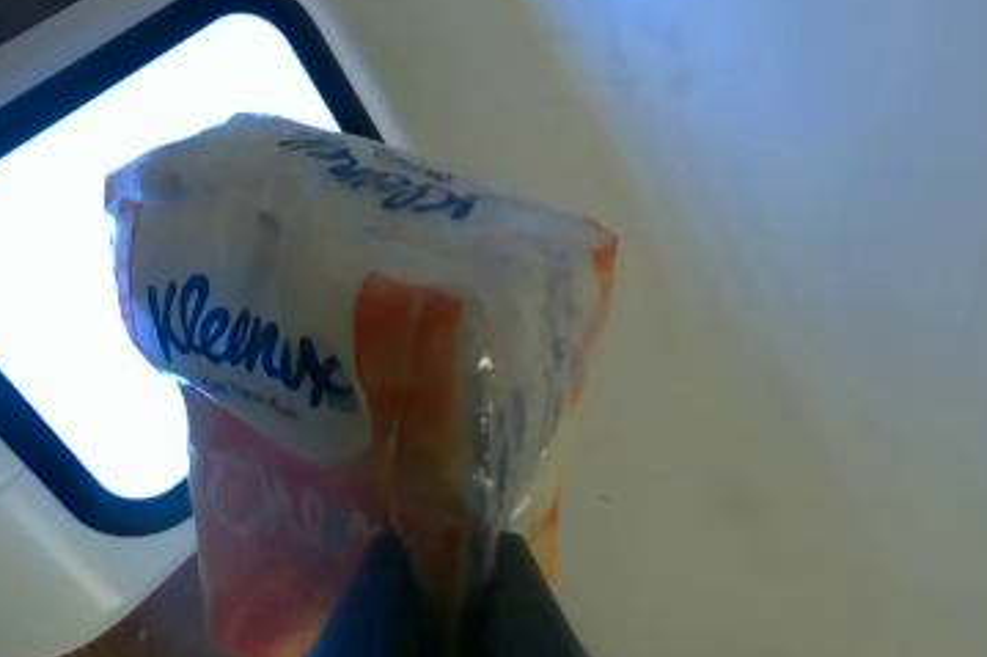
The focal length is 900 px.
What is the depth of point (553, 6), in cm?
19.5
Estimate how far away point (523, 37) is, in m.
0.202
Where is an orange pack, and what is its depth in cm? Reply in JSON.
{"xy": [369, 298], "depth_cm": 8.9}
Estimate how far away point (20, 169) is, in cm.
14.3
